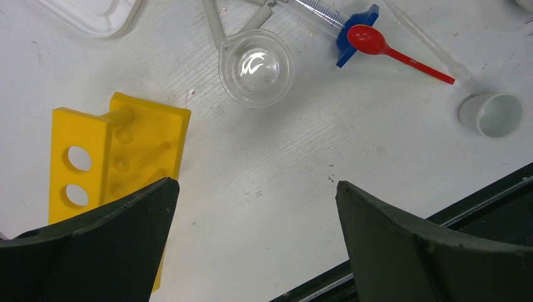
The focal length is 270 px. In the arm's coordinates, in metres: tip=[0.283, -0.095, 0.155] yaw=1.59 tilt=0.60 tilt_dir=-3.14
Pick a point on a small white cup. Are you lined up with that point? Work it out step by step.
Small white cup: at (493, 111)
Where the gripper would land if it went straight down: (259, 131)
Error right in the picture: about 0.235 m
Error up in the picture: about 0.026 m
Picture right, in the arm's axes = (cos(yaw), sin(yaw)) = (cos(1.59), sin(1.59)) = (-0.019, 1.000)
Picture up, in the arm's axes = (-sin(yaw), cos(yaw)) = (-1.000, -0.019)
Move = error right * picture right + error up * picture up = 0.235 * (-0.019, 1.000) + 0.026 * (-1.000, -0.019) = (-0.030, 0.235) m
Target = tip + move = (0.283, -0.095) + (-0.030, 0.235) = (0.253, 0.140) m
Length of the move = sqrt((-0.030)^2 + 0.235^2) = 0.237 m
Lined up (within 0.02 m)? 0.237 >= 0.02, so no
